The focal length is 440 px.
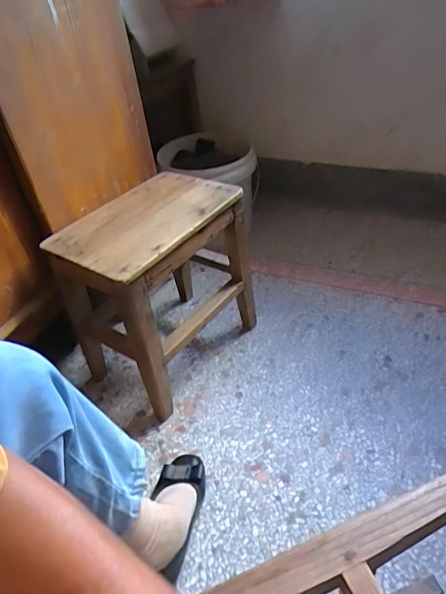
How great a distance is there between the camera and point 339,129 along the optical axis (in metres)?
1.370

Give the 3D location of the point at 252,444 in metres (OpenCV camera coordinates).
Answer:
(0.052, 0.265, 0.793)

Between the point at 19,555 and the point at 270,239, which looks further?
the point at 270,239

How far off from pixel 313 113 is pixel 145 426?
1.061 metres

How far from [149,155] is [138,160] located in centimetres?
3.8

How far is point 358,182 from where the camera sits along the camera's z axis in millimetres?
1388

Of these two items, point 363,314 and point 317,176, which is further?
point 317,176

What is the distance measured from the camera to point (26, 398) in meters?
0.379

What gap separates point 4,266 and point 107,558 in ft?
2.085

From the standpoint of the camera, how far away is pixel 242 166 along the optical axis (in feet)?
3.871

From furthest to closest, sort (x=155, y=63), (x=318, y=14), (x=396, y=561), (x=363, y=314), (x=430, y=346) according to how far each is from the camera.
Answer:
(x=155, y=63) > (x=318, y=14) > (x=363, y=314) > (x=430, y=346) > (x=396, y=561)

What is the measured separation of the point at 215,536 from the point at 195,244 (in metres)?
0.467

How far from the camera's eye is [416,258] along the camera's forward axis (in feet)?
3.923

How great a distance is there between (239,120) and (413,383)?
96.5 centimetres

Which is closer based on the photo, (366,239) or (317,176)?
(366,239)

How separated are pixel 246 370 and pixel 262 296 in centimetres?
25.8

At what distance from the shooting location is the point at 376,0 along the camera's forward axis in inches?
46.19

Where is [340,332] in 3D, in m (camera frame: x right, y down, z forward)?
(0.268, 0.081, 1.001)

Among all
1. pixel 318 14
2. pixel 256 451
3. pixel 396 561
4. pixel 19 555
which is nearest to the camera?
pixel 19 555

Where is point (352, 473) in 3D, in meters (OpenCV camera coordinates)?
(0.217, 0.297, 0.740)

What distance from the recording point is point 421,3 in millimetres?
1157

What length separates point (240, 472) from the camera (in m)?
0.755

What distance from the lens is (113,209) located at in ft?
2.693
